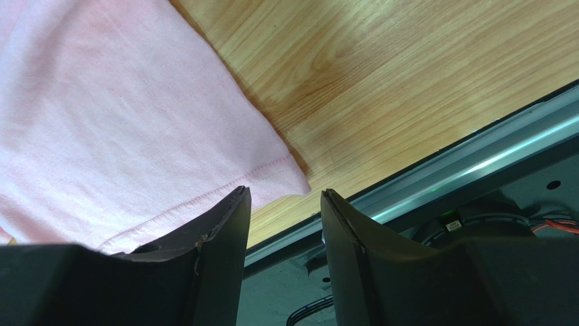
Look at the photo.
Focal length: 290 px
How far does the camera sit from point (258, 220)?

approximately 18.4 cm

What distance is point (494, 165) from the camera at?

approximately 15.4 cm

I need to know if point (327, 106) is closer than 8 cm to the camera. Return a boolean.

false

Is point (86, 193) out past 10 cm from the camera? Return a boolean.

true

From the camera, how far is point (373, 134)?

approximately 14.6 cm

